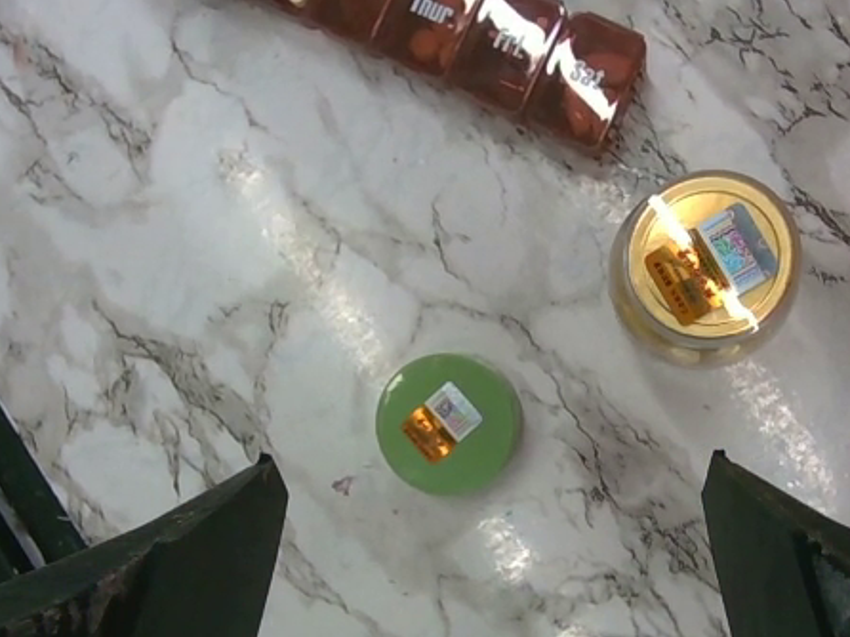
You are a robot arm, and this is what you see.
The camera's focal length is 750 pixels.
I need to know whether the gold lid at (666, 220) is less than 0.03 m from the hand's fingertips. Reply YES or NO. NO
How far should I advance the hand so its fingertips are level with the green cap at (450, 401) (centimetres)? 8.1 cm
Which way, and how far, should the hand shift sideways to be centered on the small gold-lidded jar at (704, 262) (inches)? right 1.8 in
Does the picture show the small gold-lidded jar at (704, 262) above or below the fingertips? above
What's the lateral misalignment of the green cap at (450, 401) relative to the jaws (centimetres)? left 1.8 cm
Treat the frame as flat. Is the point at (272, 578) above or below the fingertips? below
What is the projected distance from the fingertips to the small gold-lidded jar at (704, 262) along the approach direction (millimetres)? 46 mm
